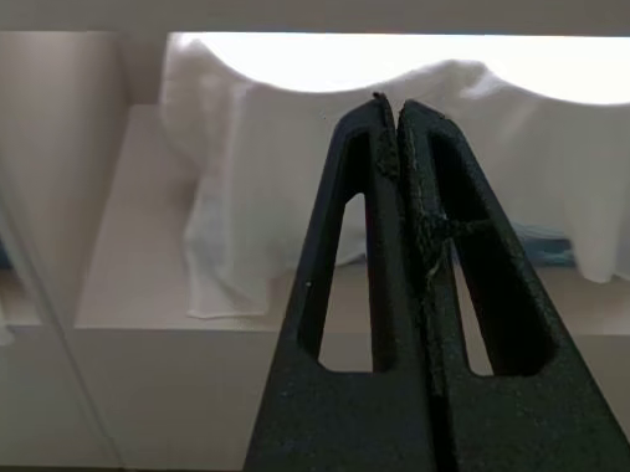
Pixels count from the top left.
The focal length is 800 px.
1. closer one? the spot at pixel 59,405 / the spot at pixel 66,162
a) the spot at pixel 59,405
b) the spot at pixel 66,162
b
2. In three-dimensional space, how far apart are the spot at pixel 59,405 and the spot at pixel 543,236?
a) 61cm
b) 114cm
a
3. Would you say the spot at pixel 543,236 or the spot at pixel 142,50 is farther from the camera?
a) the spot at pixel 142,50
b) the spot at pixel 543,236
a
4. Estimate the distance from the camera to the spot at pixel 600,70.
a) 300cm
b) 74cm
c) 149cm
b
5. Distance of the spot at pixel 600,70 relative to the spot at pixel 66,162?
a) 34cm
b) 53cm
b
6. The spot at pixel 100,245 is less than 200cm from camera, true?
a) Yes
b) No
a
